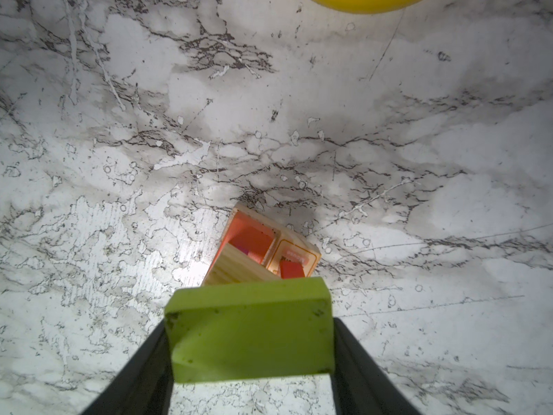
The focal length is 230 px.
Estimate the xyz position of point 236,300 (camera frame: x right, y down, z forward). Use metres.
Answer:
(-0.015, 0.032, 0.085)

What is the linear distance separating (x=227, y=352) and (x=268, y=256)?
73 millimetres

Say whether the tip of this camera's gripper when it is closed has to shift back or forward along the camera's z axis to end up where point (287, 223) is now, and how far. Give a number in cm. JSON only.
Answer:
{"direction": "forward", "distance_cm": 8.7}

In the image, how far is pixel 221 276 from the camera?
10.7cm

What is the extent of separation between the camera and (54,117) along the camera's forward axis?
0.163m

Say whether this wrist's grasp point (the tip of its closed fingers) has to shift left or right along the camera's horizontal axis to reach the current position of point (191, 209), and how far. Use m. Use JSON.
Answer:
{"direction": "left", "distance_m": 0.057}

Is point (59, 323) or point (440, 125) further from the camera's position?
point (59, 323)

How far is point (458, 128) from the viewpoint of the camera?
0.560 feet

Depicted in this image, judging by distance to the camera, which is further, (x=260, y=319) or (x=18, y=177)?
(x=18, y=177)

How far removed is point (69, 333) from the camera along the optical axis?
7.83 inches

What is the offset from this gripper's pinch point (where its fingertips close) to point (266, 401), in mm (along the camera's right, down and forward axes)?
(0, 115, 117)

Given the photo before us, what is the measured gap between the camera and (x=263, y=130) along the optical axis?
16.8 cm

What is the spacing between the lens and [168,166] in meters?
0.172

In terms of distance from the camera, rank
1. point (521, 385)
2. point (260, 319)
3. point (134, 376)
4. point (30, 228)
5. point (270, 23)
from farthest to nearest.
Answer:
point (521, 385)
point (30, 228)
point (270, 23)
point (260, 319)
point (134, 376)

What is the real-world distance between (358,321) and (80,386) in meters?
0.264

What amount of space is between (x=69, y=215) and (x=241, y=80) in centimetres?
17.4

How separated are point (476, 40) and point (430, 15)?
0.034 metres

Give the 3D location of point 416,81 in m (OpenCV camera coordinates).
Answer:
(0.094, -0.080, 0.164)

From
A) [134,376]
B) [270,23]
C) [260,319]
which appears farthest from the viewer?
[270,23]

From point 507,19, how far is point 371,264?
0.566 ft

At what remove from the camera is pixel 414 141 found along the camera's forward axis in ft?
0.564

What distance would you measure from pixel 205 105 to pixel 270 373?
157mm

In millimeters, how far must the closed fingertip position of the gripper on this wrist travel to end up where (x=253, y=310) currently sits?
18

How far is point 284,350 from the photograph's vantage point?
8.5cm

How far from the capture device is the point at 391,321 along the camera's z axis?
19.8cm

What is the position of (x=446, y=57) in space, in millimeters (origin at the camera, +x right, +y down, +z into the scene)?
(111, -93, 162)
